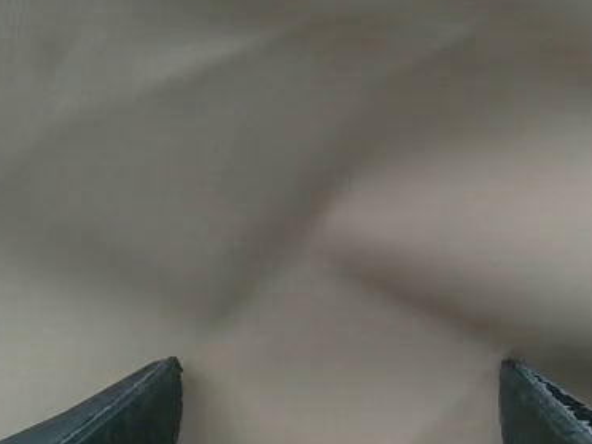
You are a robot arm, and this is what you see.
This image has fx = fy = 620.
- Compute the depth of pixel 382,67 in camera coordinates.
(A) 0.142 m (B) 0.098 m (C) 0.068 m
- A
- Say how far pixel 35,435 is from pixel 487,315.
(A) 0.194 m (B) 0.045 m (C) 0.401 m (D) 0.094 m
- D
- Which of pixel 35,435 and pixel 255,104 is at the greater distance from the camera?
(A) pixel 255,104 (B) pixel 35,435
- A
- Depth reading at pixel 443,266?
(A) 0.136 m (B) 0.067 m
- A
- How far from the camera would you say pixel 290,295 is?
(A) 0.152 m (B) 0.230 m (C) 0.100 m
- A
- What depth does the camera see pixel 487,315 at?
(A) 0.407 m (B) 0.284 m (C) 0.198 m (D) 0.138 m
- D
